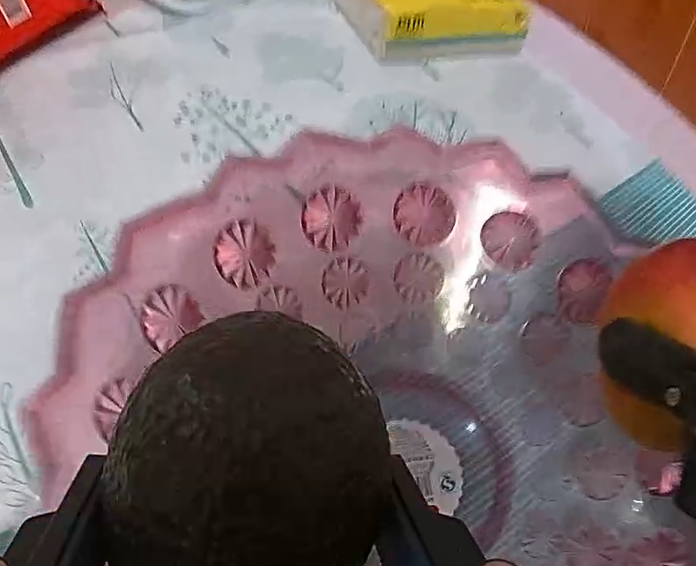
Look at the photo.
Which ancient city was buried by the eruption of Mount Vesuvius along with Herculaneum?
Pompeii

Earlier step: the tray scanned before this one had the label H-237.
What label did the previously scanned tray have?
The previously scanned tray had the label H-237.

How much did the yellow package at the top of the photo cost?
I can't tell its price from the photo.

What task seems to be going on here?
A gripper seems to be moving a dark, round fruit onto or off a pink plate.

Is the spot at <169, 43> nearer than 70 centimetres to the camera or not?
yes

Can you tell me whether the dark avocado @ <244, 492> or the apple @ <689, 316> is closer to the camera?
the dark avocado

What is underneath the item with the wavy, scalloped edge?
A white cloth with a tree pattern

How much is the distance from the spot at <15, 334> to the apple @ <689, 316> (cm)?
29.5 centimetres

